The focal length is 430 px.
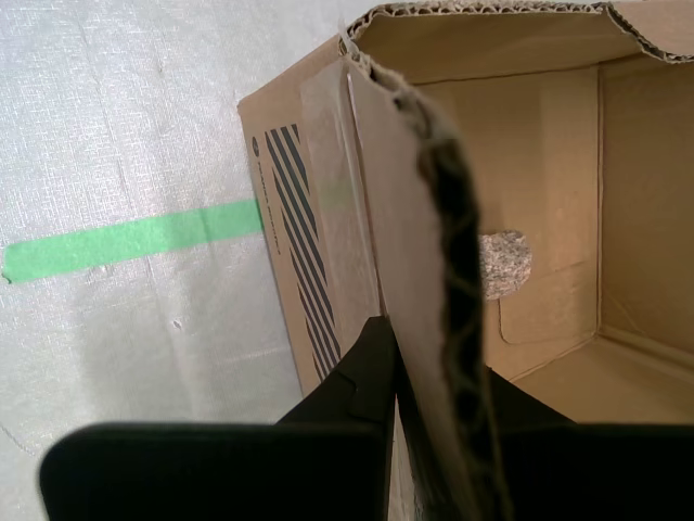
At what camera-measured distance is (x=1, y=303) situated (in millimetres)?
198

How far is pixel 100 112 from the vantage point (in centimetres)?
21.5

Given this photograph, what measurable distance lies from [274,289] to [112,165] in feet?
0.345

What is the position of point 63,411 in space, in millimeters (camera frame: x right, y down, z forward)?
(-142, 72, 205)

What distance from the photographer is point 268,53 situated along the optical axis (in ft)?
0.807

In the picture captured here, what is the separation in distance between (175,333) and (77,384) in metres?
0.050

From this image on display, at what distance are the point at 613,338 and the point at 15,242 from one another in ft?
1.210

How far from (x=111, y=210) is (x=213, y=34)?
112mm

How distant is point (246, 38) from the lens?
0.242 metres

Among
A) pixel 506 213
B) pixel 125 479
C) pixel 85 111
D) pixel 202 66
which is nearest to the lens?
pixel 125 479

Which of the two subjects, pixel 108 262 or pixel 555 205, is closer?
pixel 108 262

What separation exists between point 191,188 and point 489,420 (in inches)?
8.35

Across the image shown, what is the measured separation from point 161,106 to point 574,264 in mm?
277

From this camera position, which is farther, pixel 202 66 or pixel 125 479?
pixel 202 66

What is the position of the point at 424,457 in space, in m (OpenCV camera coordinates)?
(0.013, 0.036, 0.080)

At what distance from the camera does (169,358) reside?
22.3 centimetres

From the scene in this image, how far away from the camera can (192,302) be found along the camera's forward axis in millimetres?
228

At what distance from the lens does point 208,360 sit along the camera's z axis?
0.230 meters

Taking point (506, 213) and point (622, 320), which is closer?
point (506, 213)

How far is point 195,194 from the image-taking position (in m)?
0.230

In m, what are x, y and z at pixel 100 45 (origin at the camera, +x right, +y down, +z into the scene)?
(-0.131, -0.112, 0.216)

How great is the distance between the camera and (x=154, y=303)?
222 mm

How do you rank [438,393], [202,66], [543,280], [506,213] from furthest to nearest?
[543,280], [506,213], [202,66], [438,393]
